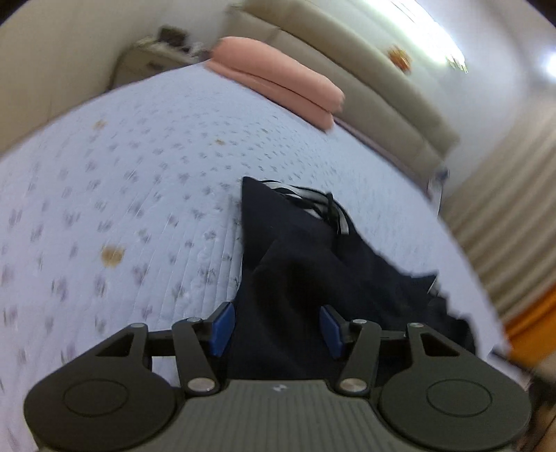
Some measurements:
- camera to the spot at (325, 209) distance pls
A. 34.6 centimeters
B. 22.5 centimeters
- A
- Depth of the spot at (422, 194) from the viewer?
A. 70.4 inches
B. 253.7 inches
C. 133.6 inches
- A
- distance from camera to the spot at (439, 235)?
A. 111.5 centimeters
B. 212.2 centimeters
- A
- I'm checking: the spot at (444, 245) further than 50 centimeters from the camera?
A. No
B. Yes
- B
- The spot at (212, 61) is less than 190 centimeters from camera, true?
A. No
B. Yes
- B
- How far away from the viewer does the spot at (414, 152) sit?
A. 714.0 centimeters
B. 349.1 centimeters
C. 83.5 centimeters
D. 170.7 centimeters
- D
